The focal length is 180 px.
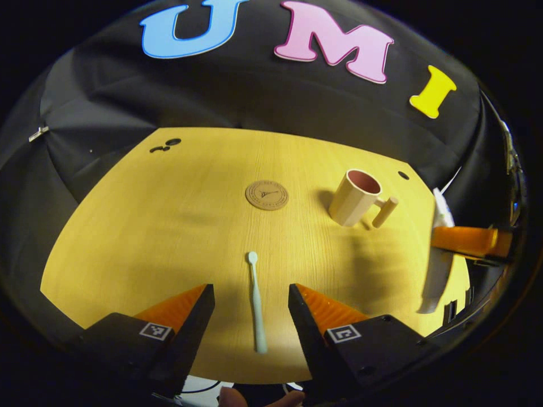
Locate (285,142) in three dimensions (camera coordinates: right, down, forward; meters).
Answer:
(0.050, -0.227, 0.561)

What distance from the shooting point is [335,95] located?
17.39 inches

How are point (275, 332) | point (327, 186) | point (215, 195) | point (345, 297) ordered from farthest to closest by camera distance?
point (327, 186)
point (215, 195)
point (345, 297)
point (275, 332)

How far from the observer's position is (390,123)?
47.0cm

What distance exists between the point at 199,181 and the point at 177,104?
14.36 inches

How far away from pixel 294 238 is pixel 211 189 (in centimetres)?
21.1

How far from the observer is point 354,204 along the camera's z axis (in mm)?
301

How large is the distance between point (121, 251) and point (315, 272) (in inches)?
13.49

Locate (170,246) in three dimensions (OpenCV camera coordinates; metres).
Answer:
(-0.169, 0.083, 0.263)

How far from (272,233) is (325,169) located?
0.28m

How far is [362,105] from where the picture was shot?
0.46 m

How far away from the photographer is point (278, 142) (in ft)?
1.83

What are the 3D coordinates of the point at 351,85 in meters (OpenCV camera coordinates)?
(0.254, -0.404, 0.396)

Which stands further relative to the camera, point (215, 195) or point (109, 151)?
point (109, 151)

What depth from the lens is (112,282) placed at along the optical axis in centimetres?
18.4

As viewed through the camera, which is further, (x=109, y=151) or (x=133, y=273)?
(x=109, y=151)

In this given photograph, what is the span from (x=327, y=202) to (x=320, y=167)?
5.85 inches

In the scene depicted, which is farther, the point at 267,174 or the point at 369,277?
the point at 267,174

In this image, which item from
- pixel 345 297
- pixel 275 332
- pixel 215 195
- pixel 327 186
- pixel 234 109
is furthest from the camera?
pixel 234 109

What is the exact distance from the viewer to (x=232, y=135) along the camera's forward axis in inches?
22.86

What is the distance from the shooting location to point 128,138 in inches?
19.83

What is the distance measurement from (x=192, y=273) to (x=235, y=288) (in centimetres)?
7.1

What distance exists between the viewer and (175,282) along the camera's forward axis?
21.9 centimetres
